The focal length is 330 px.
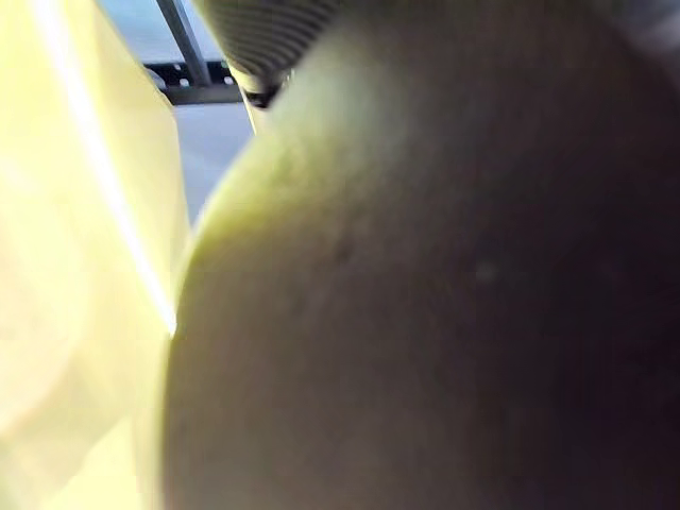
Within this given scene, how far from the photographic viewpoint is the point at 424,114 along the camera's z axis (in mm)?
68

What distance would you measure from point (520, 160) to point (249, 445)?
0.264 ft

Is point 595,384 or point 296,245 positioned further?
point 296,245

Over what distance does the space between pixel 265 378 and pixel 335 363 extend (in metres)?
0.019

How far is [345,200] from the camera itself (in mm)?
74

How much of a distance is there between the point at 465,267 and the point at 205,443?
7.4 centimetres

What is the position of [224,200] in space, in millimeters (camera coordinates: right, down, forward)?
(-34, -20, 91)

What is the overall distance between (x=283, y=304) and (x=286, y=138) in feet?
0.137

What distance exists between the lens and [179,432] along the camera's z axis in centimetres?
8.8

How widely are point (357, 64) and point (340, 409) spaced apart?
0.075 meters

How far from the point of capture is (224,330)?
3.42 inches

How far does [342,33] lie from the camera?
7.8cm

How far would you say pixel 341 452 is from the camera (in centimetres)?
6.4

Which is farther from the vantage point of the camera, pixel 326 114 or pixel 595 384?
pixel 326 114

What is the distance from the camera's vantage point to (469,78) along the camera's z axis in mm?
65

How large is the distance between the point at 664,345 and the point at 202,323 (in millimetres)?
106

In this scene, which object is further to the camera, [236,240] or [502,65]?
[236,240]

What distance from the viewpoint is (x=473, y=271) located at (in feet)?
0.201

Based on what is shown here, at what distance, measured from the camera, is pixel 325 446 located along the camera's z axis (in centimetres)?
6.6

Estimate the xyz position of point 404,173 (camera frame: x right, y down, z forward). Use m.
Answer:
(0.012, -0.021, 0.069)

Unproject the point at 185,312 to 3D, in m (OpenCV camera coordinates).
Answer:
(-0.047, 0.011, 0.096)
